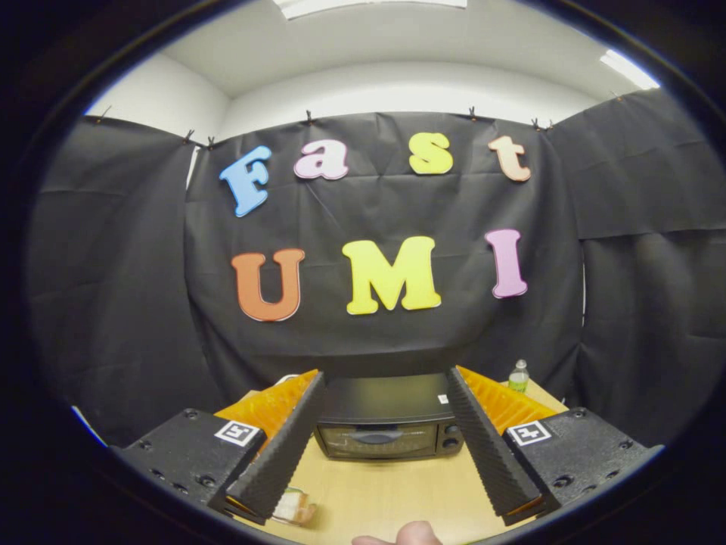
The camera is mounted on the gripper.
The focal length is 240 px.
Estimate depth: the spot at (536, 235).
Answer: The camera is 85.8 centimetres from the spot at (536, 235).
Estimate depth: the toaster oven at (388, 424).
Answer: The camera is 40.4 centimetres from the toaster oven at (388, 424).
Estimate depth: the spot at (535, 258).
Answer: The camera is 86.1 centimetres from the spot at (535, 258).
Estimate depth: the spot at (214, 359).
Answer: The camera is 86.9 centimetres from the spot at (214, 359).
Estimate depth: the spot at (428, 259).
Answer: The camera is 90.4 centimetres from the spot at (428, 259).
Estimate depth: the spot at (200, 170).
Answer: The camera is 94.0 centimetres from the spot at (200, 170).
